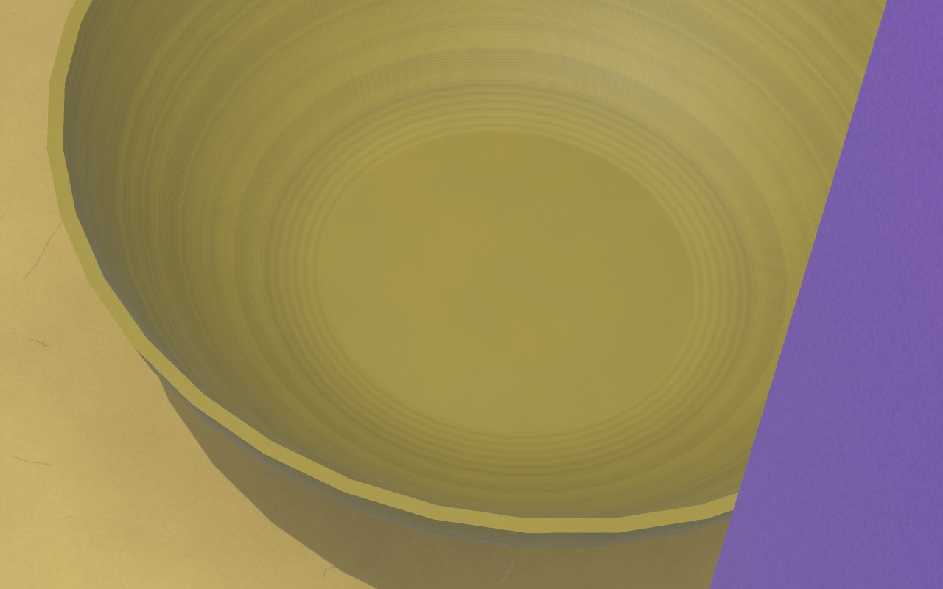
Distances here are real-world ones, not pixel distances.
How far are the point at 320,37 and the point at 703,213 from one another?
90 mm

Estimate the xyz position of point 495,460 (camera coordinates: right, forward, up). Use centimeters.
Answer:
(0.5, 58.3, -3.3)

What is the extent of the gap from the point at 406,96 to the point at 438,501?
0.11 meters

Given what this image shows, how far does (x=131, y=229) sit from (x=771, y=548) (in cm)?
21.0

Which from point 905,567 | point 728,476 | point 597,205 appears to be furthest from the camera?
point 597,205

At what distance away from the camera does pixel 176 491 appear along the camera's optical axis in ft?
1.90

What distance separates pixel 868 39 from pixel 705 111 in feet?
0.13

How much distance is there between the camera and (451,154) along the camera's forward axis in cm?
62.9

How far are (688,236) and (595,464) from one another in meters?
0.06

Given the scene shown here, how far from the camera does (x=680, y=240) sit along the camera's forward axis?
24.45 inches

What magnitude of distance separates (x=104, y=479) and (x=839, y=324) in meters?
0.25

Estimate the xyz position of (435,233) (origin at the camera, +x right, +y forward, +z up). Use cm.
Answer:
(-0.8, 61.6, 1.3)

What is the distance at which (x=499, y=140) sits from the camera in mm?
633

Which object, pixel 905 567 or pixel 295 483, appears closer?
pixel 905 567

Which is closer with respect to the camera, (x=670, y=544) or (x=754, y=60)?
(x=670, y=544)

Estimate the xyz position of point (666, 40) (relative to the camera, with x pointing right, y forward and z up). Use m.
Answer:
(0.042, 0.637, 0.055)

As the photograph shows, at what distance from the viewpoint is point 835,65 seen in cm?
62.0

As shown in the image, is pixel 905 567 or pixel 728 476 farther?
pixel 728 476

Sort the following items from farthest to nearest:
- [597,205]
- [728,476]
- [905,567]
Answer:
1. [597,205]
2. [728,476]
3. [905,567]

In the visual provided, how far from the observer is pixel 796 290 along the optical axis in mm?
607

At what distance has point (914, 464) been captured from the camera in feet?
1.14

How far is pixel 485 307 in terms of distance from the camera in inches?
23.87

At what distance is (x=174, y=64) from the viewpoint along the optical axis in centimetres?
60.4
